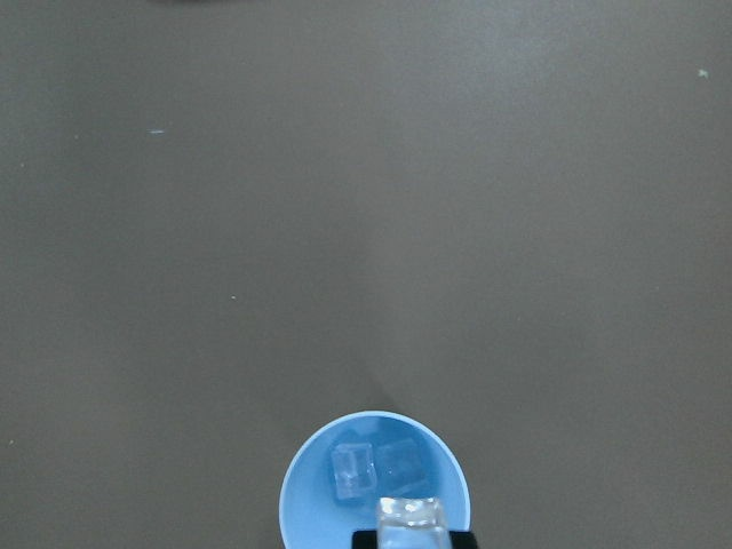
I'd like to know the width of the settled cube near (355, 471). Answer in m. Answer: About 0.021 metres
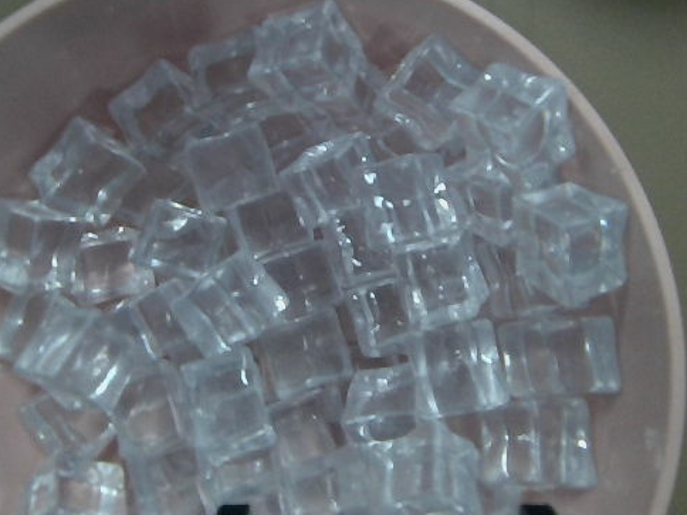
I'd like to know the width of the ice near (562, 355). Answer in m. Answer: About 0.030 metres
